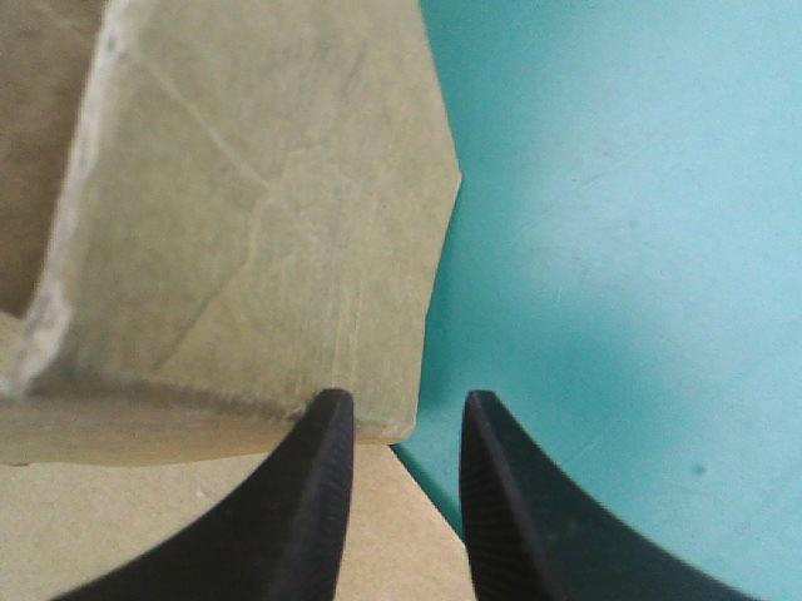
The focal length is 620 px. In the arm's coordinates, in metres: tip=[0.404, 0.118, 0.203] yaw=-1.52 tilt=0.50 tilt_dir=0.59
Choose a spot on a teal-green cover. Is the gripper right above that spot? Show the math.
Teal-green cover: at (627, 226)
Spot straight below the gripper: (486, 375)
Gap right in the image ≈ 0.050 m
Gap up in the image ≈ 0.057 m
Image right, in the arm's axes = (cos(yaw), sin(yaw)) = (cos(-1.52), sin(-1.52)) = (0.051, -0.999)
Image up, in the arm's axes = (-sin(yaw), cos(yaw)) = (0.999, 0.051)
Move = gap right · image right + gap up · image up = 0.050 · (0.051, -0.999) + 0.057 · (0.999, 0.051) = (0.059, -0.047) m
Goal = tip + move = (0.404, 0.118) + (0.059, -0.047) = (0.463, 0.071) m
Length of the move = √(0.059² + (-0.047)²) = 0.075 m
Lined up (within 0.02 m)? 0.075 ≥ 0.02, so no
